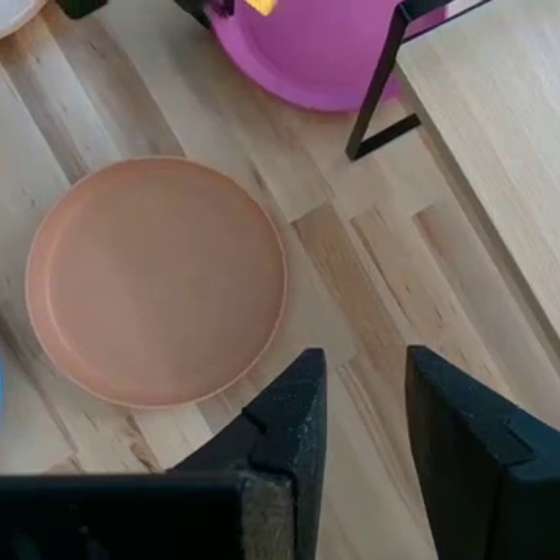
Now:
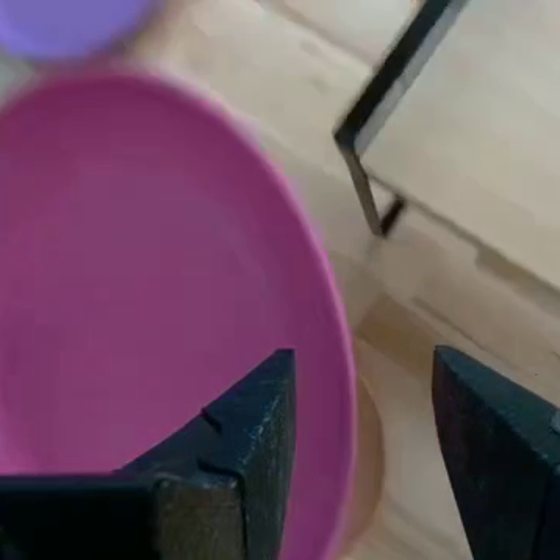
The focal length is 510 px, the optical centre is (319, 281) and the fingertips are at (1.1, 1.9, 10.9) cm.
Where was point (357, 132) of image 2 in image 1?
[414, 17]
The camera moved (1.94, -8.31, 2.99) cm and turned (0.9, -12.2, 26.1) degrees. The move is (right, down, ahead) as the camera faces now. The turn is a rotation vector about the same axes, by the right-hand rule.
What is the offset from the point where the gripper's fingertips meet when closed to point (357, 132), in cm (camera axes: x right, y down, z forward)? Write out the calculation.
Match in image 1: (414, 17)
Lens distortion: small
With the camera's turn undone = (414, 17) rotated by (-0.9, 12.2, -26.1) degrees = (395, -23)
Disparity in y = -23 − 132 = -155 px
Pixels from centre = -23 − 281 = -304 px
Depth = (focal length × move down − pixels from centre × move ahead) / disparity = (510 × (-8.31) − (-304) × 2.99) / (-155) = (-4238.1 − (-908.96)) / (-155) = -3329.14 / (-155) = 21.5 cm
Right of the camera = (x − centre x) × depth / focal length = (357 − 319) × 21.5 / 510 = 1.6 cm
Down from the camera = (y − centre y) × depth / focal length = (132 − 281) × 21.5 / 510 = -6.3 cm
Offset = (right, down, depth) − fingertips = (1.6, -6.3, 21.5) − (1.1, 1.9, 10.9) = (0.5, -8.2, 10.6) cm
Is that point where the fingertips would close? no
